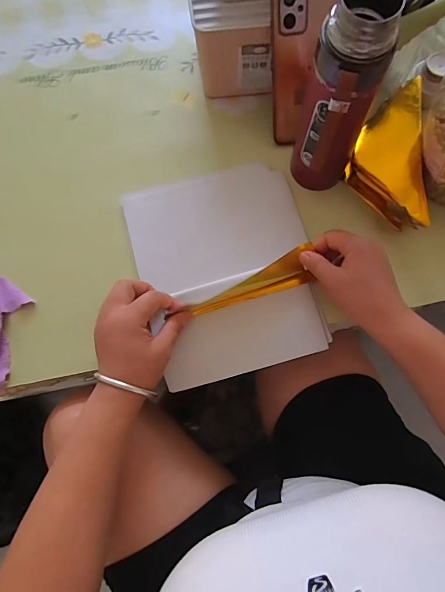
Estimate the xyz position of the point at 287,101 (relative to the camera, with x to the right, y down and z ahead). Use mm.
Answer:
(80, -235, 447)

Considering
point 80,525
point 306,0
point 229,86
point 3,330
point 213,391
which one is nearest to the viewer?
point 80,525

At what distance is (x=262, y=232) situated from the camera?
1.478 ft

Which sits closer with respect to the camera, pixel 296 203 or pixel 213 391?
pixel 296 203

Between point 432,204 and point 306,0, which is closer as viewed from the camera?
point 306,0

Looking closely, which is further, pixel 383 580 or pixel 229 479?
pixel 229 479

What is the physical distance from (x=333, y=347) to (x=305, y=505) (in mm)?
225

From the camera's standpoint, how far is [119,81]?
1.689ft

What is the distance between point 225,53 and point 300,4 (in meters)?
0.10

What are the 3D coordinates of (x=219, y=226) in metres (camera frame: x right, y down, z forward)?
(-0.001, -0.085, 0.458)

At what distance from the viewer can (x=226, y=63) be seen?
0.45 meters

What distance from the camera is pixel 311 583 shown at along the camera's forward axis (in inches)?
9.01

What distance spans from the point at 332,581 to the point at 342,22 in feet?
1.28

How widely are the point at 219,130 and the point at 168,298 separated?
0.25 m

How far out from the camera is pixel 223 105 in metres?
0.50

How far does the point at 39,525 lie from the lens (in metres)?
0.31

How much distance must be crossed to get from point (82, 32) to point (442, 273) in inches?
23.00

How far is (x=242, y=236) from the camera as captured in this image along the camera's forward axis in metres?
0.45

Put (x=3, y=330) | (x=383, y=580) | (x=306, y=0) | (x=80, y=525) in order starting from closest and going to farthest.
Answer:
1. (x=383, y=580)
2. (x=80, y=525)
3. (x=306, y=0)
4. (x=3, y=330)

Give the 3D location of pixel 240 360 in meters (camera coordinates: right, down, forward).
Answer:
(0.023, 0.078, 0.442)

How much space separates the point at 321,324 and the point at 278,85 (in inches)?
11.31

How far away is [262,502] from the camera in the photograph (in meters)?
0.41

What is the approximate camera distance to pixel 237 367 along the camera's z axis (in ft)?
1.45
